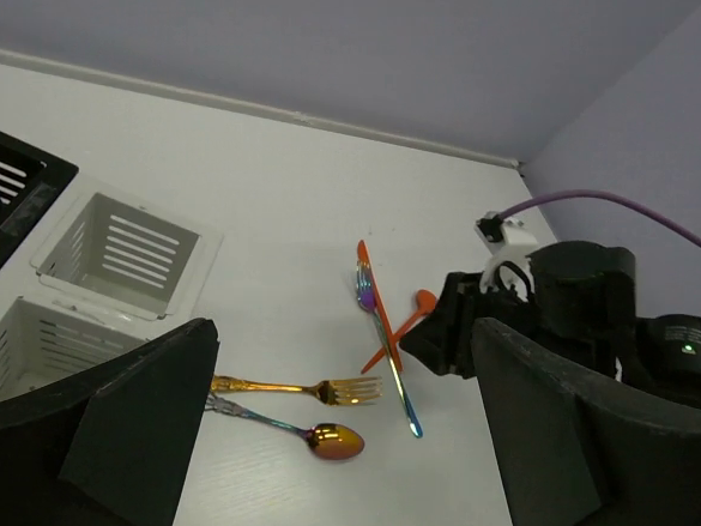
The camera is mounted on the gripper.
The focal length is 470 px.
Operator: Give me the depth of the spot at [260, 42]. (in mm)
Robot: 617 millimeters
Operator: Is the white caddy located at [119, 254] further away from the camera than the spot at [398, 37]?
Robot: No
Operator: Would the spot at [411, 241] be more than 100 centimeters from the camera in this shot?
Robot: No
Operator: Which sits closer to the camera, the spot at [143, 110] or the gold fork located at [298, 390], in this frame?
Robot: The gold fork located at [298, 390]
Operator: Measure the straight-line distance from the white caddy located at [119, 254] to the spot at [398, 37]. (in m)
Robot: 0.501 meters
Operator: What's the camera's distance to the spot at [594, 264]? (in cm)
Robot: 32.4 centimeters
